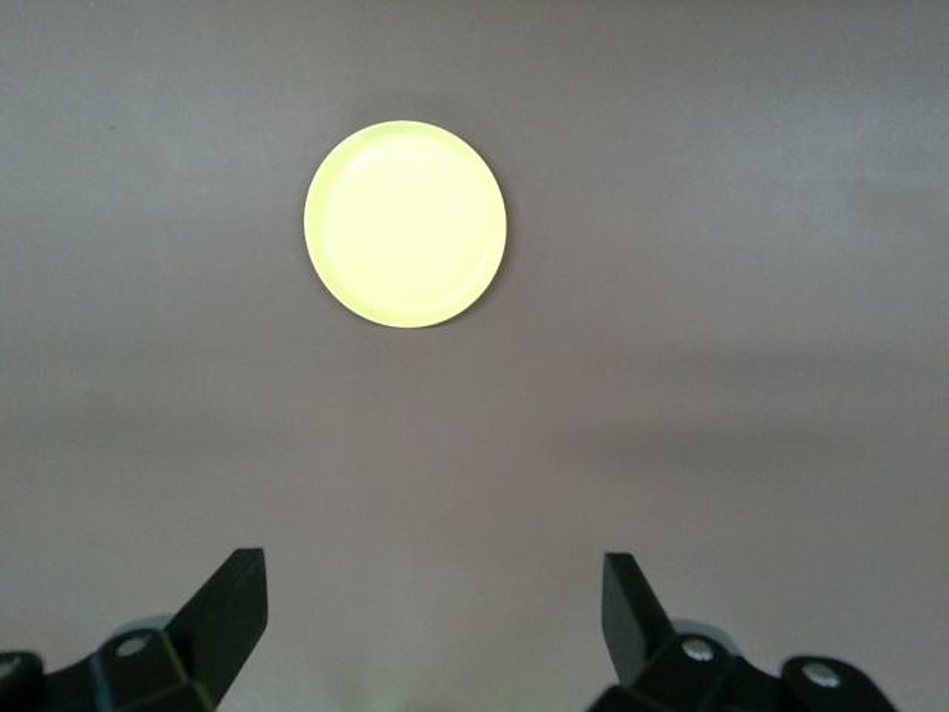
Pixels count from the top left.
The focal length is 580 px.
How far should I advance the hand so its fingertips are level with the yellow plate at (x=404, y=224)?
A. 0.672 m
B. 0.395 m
B. 0.395 m
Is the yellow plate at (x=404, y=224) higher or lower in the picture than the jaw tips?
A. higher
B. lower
A. higher
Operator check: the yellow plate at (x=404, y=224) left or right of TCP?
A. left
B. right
A. left
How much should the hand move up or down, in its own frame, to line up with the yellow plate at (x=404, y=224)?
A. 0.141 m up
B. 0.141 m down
A. 0.141 m up
